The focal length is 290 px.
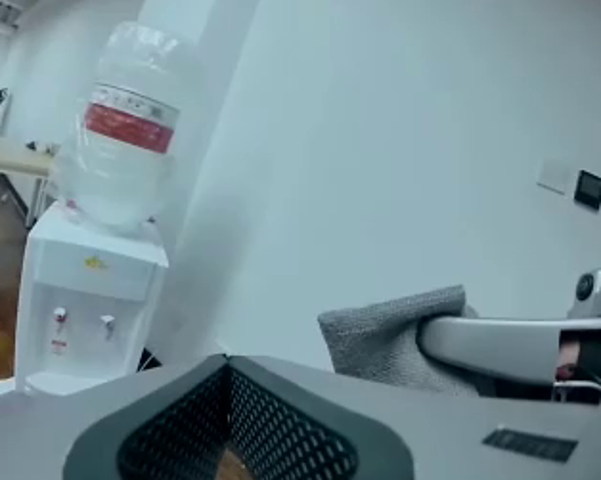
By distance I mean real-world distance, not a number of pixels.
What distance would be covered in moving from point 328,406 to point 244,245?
3.363ft

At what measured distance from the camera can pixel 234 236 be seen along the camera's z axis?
3.581 ft

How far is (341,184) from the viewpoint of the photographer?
3.121 ft

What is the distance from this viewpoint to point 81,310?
0.51m

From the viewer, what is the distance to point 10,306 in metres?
1.03

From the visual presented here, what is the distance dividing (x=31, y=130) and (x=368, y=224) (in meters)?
3.15

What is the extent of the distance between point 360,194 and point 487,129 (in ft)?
1.43

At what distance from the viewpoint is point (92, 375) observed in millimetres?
578

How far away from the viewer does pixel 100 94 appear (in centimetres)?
43.0

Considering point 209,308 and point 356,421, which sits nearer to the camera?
point 356,421

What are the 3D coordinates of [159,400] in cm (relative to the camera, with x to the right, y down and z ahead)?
(-3.8, 4.7, 7.1)

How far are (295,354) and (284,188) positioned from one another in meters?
0.59

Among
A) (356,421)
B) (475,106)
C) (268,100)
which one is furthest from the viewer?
(268,100)

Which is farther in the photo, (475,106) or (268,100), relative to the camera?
(268,100)

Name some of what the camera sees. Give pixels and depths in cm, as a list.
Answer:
- dispenser (83, 299): 49.6 cm

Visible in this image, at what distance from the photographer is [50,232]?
43.6cm

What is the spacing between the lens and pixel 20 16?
2526mm

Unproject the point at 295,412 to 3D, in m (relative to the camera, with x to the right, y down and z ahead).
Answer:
(0.000, 0.047, 0.075)
